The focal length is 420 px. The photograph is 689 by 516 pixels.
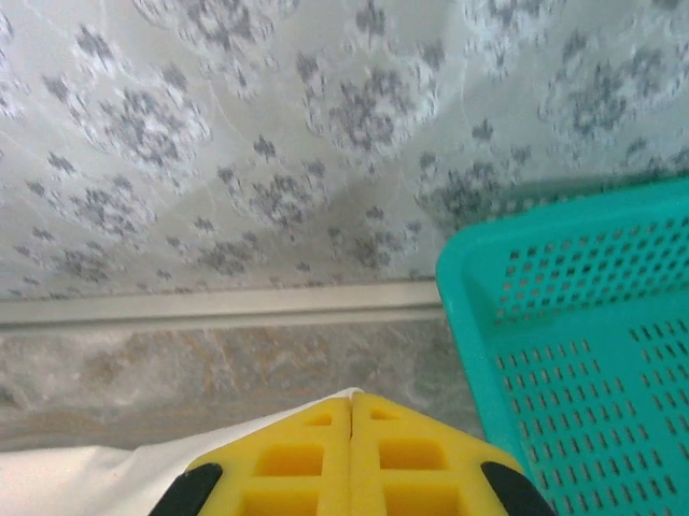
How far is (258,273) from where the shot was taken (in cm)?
34.3

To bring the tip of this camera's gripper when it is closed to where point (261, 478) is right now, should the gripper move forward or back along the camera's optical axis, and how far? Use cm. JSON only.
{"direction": "back", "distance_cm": 3.3}

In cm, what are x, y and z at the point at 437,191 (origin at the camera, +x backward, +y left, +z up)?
(-26.0, -5.7, 4.1)

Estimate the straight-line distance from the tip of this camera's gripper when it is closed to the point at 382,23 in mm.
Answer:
152

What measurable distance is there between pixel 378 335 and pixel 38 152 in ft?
0.795

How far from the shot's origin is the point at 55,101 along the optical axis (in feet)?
0.646

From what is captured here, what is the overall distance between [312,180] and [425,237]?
0.323ft

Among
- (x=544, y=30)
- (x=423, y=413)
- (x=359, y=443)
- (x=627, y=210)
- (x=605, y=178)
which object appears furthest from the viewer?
(x=423, y=413)

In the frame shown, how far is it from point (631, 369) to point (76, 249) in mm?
405

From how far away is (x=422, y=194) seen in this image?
262 millimetres

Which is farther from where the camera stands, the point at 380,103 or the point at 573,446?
the point at 573,446

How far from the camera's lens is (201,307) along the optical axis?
34.6 centimetres

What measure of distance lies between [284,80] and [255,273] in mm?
185

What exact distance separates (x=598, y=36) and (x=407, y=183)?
0.115m

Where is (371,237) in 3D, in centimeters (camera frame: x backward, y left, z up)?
(-30.1, -1.9, 1.5)

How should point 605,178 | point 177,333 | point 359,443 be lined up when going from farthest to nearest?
point 177,333 > point 605,178 > point 359,443

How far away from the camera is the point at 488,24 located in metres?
0.171

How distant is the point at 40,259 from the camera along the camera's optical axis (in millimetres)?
318

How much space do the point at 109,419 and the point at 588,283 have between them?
34.8 centimetres

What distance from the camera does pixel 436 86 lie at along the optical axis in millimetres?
196

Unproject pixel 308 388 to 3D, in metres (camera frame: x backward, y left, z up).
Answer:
(-0.303, 0.027, -0.094)

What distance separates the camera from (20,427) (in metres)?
0.304

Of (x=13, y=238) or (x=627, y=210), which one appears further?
(x=13, y=238)

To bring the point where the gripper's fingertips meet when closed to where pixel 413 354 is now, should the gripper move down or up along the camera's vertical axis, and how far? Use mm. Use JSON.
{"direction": "down", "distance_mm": 35}

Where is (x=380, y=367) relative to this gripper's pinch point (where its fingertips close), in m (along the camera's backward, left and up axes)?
(-0.213, -0.024, -0.044)

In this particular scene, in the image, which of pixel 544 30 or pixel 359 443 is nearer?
pixel 359 443

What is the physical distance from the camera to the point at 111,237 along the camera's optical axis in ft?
0.965
